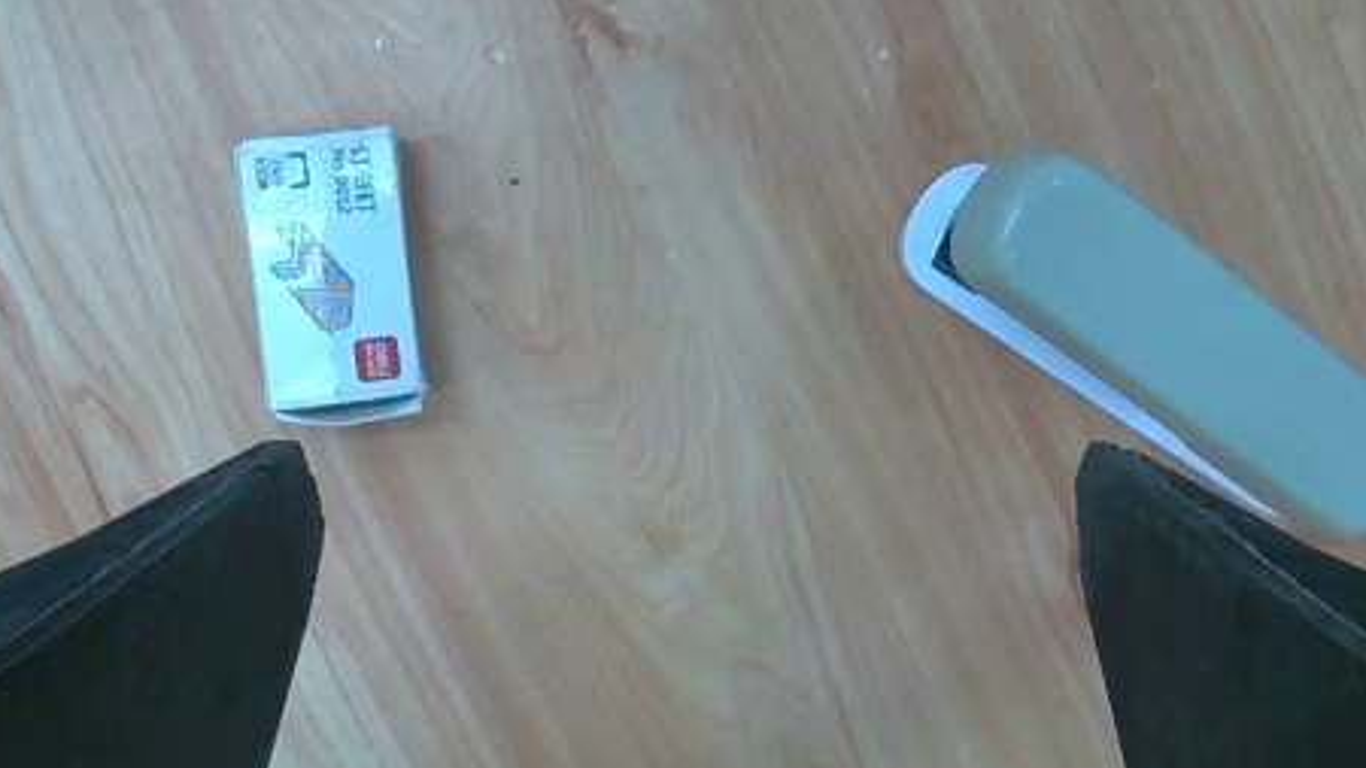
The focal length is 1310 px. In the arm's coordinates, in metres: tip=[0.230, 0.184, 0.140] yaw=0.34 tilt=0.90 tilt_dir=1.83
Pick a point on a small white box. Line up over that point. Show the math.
Small white box: pixel (314, 177)
Going straight down, the gripper lands at: (623, 423)
Gap right in the picture ≈ -0.061 m
Gap up in the picture ≈ 0.050 m
Picture right, in the arm's axes = (cos(yaw), sin(yaw)) = (cos(0.34), sin(0.34)) = (0.943, 0.333)
Picture up, in the arm's axes = (-sin(yaw), cos(yaw)) = (-0.333, 0.943)
Move = gap right · picture right + gap up · picture up = -0.061 · (0.943, 0.333) + 0.050 · (-0.333, 0.943) = (-0.074, 0.027) m
Goal = tip + move = (0.230, 0.184) + (-0.074, 0.027) = (0.156, 0.211) m
Length of the move = √((-0.074)² + 0.027²) = 0.079 m
Already lined up (within 0.02 m)? 0.079 ≥ 0.02, so no
